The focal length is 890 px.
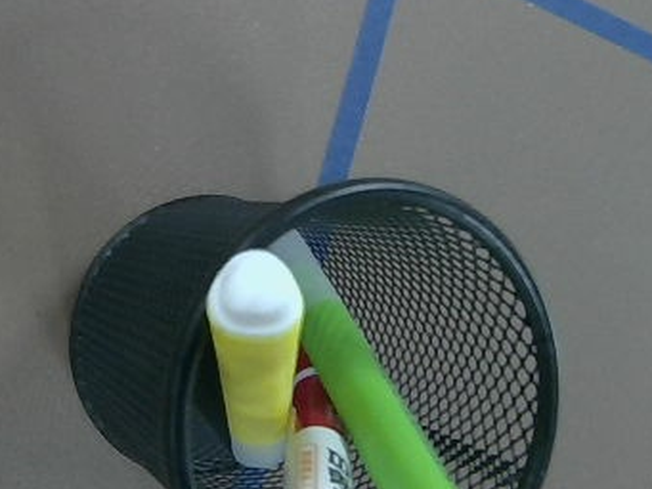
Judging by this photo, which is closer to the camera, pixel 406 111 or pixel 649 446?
pixel 406 111

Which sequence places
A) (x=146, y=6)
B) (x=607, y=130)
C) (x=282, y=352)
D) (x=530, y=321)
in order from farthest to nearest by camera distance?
(x=607, y=130), (x=146, y=6), (x=530, y=321), (x=282, y=352)

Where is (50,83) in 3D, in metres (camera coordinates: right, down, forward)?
(-0.077, -0.045, 0.239)

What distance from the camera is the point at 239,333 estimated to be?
150mm

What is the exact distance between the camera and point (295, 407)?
7.19 inches

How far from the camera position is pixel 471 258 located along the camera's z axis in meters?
0.206

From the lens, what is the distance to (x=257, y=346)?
6.04 inches

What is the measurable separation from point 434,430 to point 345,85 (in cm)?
11.2

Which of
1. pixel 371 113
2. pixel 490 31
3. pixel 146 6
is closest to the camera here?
pixel 146 6

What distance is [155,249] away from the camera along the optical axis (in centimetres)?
22.1

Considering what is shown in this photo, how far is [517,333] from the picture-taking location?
0.687ft

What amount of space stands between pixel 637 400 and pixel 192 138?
201 mm

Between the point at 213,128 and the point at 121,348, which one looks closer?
the point at 121,348

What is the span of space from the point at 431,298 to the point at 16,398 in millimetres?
115

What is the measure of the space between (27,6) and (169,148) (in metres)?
0.057

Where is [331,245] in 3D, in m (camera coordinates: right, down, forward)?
(0.002, 0.000, 0.260)

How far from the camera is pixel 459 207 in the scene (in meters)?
0.192

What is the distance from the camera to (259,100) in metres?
0.270

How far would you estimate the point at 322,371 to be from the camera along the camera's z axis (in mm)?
181

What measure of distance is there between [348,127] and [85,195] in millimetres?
89

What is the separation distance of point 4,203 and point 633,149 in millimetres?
232

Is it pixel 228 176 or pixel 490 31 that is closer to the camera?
pixel 228 176

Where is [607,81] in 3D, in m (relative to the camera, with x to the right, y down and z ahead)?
(0.103, -0.061, 0.337)
